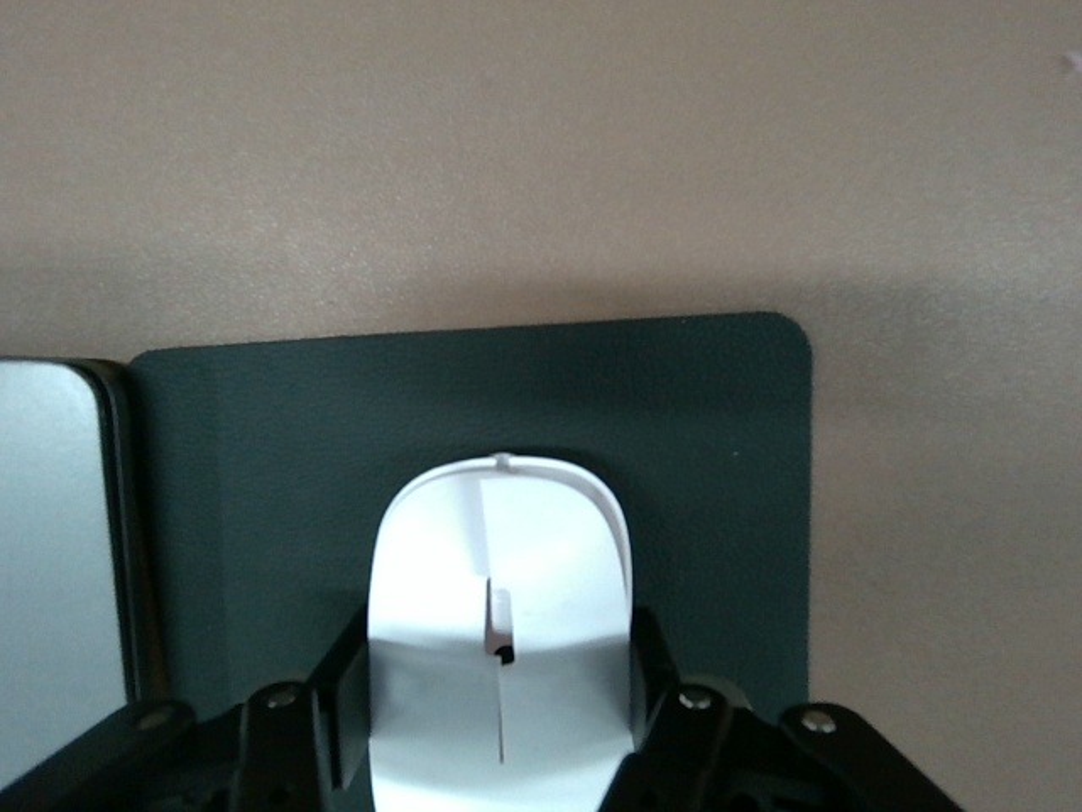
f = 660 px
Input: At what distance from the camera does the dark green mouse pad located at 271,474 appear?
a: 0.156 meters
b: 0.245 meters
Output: a
